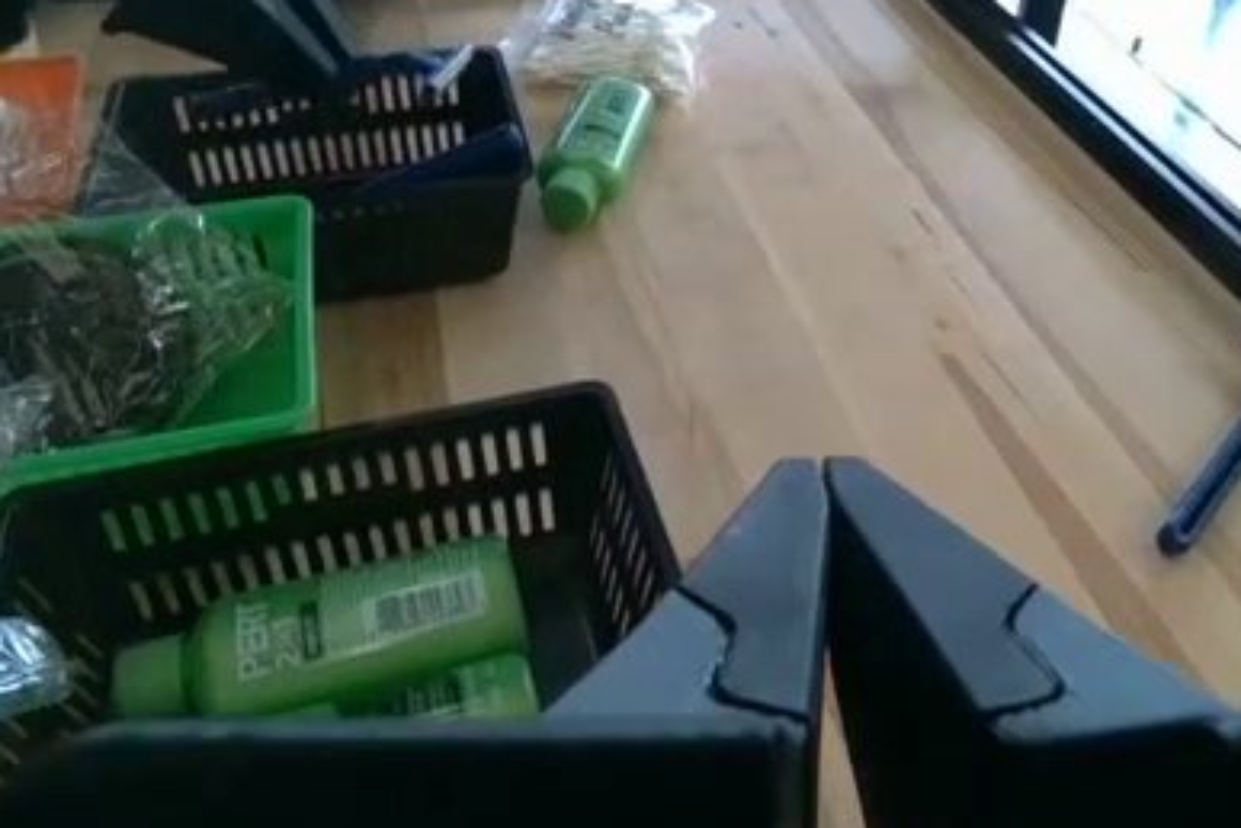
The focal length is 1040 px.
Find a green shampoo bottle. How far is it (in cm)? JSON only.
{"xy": [325, 640], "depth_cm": 25.7}
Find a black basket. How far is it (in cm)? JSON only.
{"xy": [235, 139], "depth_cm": 43.8}
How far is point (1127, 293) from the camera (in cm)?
43.0
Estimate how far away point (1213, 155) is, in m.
2.238
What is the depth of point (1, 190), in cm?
33.5
